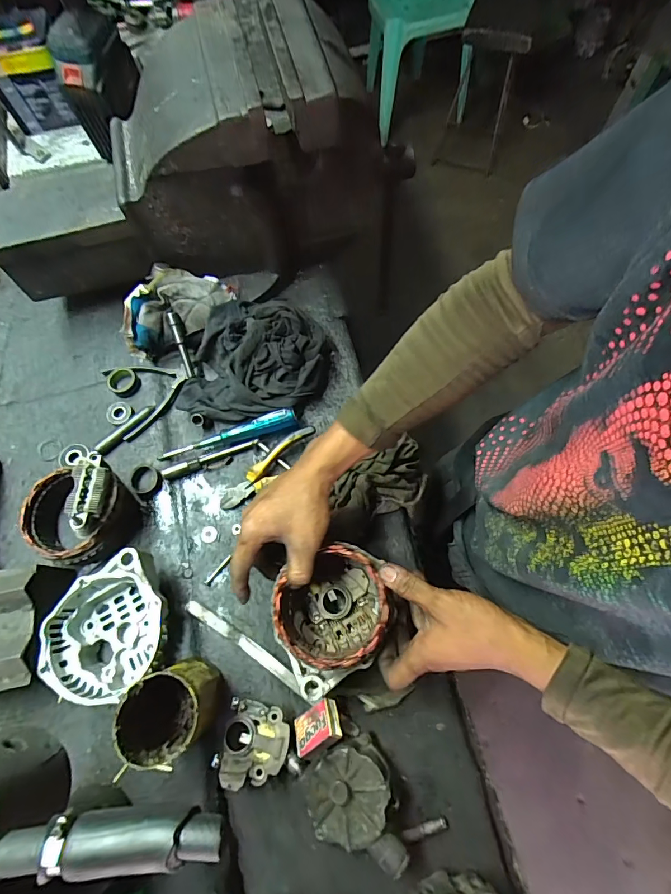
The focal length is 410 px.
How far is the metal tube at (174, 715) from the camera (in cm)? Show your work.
Edge pixels: (210, 663), (123, 763)
Actual size ≈ 13.1 cm
Apparent size = √((210 − 123)² + (763 − 663)²) = 133 px
Depth = focal length × actual size / apparent size = 410 × 13.1 / 133 = 40.4 cm
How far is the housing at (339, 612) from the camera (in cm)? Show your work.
Edge pixels: (281, 570), (335, 688)
Actual size ≈ 13.5 cm
Apparent size = √((335 − 281)² + (688 − 570)²) = 130 px
Depth = focal length × actual size / apparent size = 410 × 13.5 / 130 = 42.6 cm
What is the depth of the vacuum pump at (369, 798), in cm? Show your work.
Edge pixels: (310, 761), (406, 870)
Actual size ≈ 14.4 cm
Apparent size = √((406 − 310)² + (870 − 761)²) = 145 px
Depth = focal length × actual size / apparent size = 410 × 14.4 / 145 = 40.7 cm
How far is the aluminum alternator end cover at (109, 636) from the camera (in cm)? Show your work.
Edge pixels: (118, 552), (117, 703)
Actual size ≈ 16.8 cm
Apparent size = √((118 − 117)² + (703 − 552)²) = 151 px
Depth = focal length × actual size / apparent size = 410 × 16.8 / 151 = 45.6 cm
